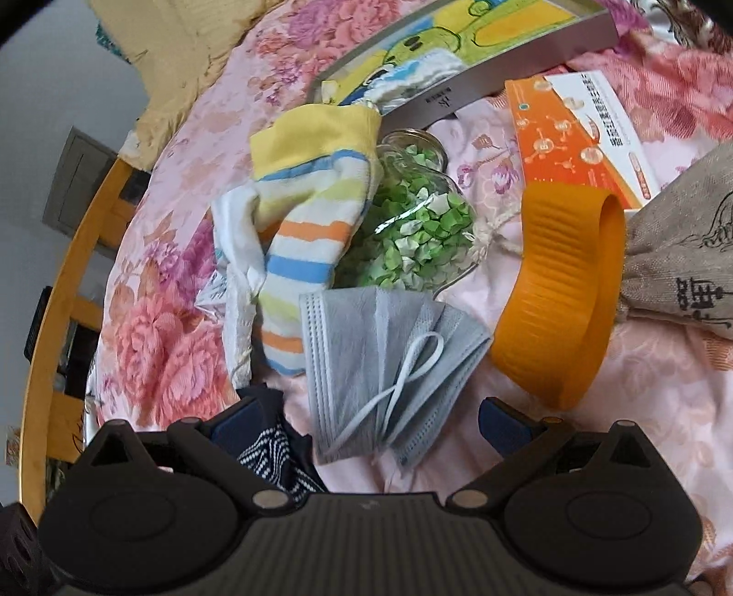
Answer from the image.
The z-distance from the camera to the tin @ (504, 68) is 0.206 metres.
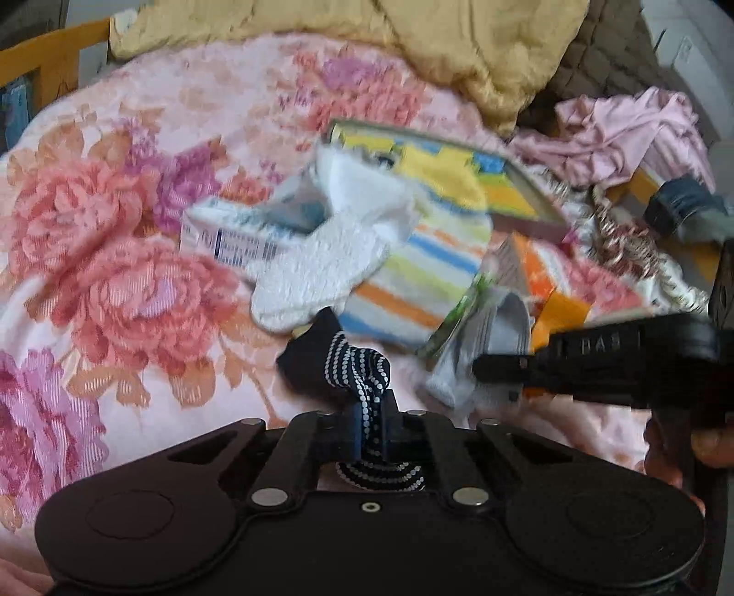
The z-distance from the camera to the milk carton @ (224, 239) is 0.258 metres.
